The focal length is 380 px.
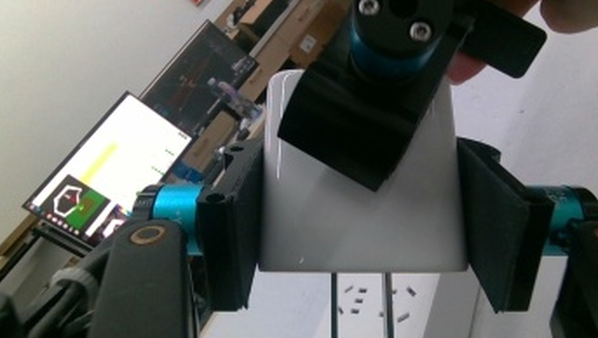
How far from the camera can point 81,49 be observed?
8.148 ft

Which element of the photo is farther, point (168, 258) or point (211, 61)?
point (211, 61)

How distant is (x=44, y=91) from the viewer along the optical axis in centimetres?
242.1

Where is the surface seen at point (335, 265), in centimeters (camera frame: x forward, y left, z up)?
(8.4, -0.8, -2.1)

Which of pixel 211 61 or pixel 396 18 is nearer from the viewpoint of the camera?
pixel 396 18

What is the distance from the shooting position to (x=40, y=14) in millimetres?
2419

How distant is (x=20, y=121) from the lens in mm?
2381

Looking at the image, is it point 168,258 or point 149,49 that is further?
point 149,49

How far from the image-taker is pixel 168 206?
0.079m

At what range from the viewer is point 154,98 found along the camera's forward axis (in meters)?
1.730

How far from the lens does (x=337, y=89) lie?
0.247 feet

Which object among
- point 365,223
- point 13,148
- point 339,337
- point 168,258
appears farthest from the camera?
point 13,148

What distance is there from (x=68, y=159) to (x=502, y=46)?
5.800 feet

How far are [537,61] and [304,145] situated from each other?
268mm

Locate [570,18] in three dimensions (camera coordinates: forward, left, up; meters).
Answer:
(0.111, -0.085, 0.047)

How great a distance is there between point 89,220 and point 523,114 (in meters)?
1.694

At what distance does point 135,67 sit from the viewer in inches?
101.47

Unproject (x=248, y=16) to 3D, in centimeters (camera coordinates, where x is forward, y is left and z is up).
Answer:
(268.7, 35.5, 108.5)

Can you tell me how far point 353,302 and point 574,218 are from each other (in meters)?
0.169

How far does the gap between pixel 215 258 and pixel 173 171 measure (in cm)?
188.0

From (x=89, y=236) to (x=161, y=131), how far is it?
1.687 feet

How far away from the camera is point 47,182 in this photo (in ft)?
5.093

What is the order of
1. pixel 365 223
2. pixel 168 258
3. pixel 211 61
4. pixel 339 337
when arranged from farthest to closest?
pixel 211 61
pixel 339 337
pixel 365 223
pixel 168 258
